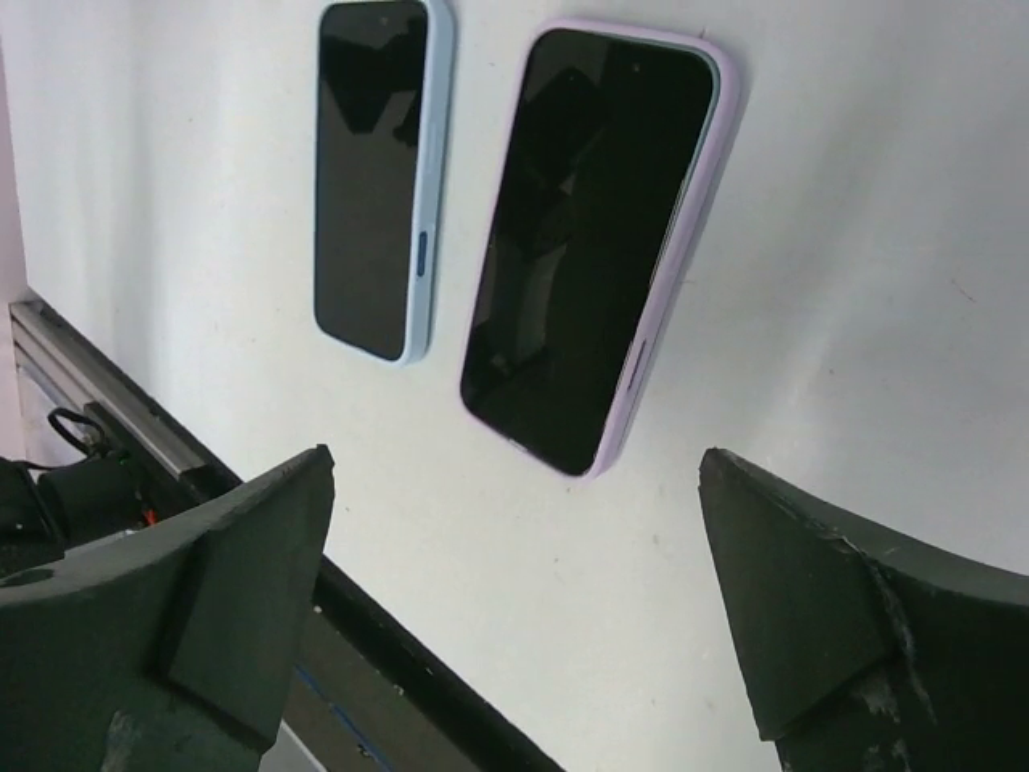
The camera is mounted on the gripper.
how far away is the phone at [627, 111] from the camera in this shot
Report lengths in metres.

In camera coordinates, the phone at [627, 111] has a depth of 0.193 metres.

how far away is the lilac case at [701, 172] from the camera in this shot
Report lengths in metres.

In camera coordinates, the lilac case at [701, 172] has a depth of 0.188 metres.

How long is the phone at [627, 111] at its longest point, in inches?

In real life, the phone at [627, 111] is about 5.8 inches long.

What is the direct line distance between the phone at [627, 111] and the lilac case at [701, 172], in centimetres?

From the phone at [627, 111] to the lilac case at [701, 172] it is 3.0 centimetres.

